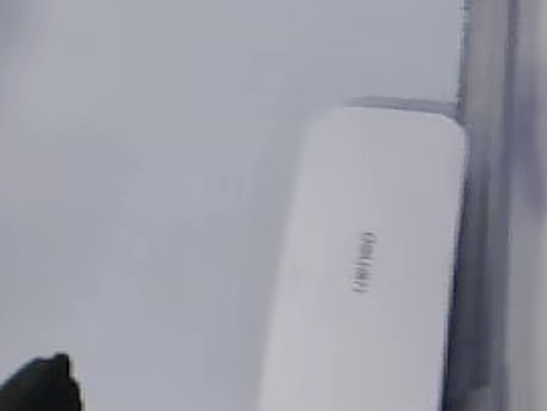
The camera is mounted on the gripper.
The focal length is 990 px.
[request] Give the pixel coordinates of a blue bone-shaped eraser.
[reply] I can't tell, because I don't see any blue bone-shaped eraser.
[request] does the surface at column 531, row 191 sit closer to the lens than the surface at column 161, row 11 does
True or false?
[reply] true
